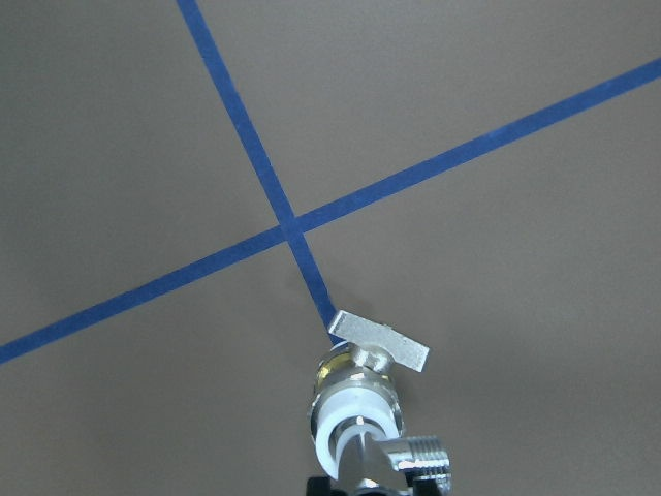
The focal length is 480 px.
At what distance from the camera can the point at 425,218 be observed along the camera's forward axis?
268 mm

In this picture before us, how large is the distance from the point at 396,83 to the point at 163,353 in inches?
8.04

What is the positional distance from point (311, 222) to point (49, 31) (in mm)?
181

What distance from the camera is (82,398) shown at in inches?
11.17

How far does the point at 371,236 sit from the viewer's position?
10.64 inches

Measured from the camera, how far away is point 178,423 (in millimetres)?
283

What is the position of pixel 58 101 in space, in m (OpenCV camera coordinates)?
(-0.154, -0.082, 0.269)

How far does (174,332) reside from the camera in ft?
0.914

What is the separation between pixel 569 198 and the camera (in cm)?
26.5

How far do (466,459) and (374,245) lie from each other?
138 millimetres

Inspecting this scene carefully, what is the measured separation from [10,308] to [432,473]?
0.254 meters

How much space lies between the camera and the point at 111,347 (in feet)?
0.920

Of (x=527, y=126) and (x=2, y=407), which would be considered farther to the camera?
(x=2, y=407)

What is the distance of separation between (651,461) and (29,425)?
370 millimetres

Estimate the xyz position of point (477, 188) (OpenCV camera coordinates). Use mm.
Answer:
(82, -32, 266)

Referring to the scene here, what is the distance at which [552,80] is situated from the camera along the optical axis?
0.260 metres

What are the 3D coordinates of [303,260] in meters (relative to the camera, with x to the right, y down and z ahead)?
(-0.016, 0.008, 0.273)

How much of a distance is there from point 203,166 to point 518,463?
0.251 meters

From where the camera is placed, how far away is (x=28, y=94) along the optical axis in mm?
269

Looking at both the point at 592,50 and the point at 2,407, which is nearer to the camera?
the point at 592,50

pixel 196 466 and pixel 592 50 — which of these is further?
pixel 196 466
